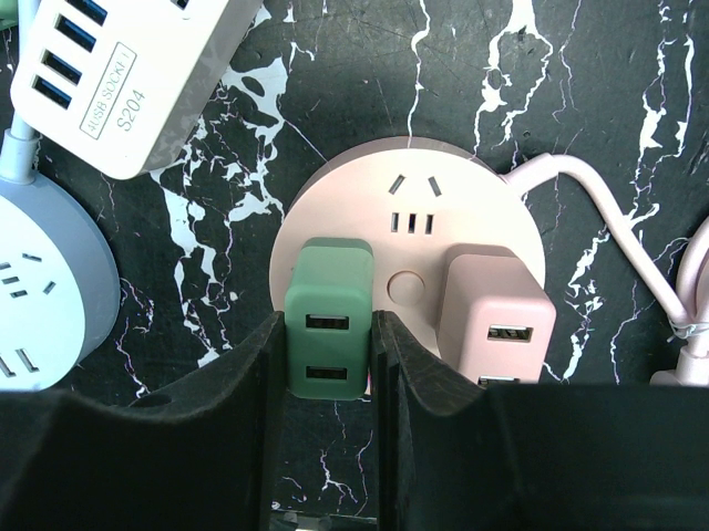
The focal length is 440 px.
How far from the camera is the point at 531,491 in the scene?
3.5 centimetres

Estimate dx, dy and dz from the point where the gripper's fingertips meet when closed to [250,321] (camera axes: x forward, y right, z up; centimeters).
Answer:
(6.3, -4.3, -0.9)

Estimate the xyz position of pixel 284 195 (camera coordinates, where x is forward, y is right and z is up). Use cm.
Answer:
(18.8, -3.1, 3.2)

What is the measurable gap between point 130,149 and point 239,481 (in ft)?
0.400

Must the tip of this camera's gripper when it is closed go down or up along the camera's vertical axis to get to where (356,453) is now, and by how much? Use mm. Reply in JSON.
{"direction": "down", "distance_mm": 87}

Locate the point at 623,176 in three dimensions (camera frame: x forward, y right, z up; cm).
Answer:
(17.9, 11.1, 3.9)

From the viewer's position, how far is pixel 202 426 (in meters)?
0.060

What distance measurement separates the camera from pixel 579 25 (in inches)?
6.25

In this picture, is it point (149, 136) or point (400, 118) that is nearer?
point (149, 136)

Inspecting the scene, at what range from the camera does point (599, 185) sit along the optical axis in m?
0.174

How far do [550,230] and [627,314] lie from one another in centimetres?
6.0

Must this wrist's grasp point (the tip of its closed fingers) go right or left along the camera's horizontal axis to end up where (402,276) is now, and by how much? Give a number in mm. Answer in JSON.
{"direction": "right", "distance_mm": 26}

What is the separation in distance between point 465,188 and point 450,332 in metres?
0.051

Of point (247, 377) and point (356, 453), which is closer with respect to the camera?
point (247, 377)

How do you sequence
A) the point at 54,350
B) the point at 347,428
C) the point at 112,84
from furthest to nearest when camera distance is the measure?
the point at 347,428
the point at 54,350
the point at 112,84

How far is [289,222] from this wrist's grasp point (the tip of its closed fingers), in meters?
0.040

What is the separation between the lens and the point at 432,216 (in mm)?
158

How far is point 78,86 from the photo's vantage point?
14.4 centimetres

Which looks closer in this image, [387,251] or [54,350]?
[387,251]

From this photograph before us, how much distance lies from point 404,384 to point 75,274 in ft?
0.507

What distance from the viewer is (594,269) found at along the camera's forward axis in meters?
0.196

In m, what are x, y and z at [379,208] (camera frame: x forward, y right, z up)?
(0.158, 0.009, 0.022)

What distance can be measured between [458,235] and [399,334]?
0.197 ft

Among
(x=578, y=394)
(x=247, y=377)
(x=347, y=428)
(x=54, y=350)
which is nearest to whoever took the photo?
(x=578, y=394)

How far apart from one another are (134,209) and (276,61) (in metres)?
0.090

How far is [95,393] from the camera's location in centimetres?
23.4

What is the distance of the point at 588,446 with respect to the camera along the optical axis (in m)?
0.031
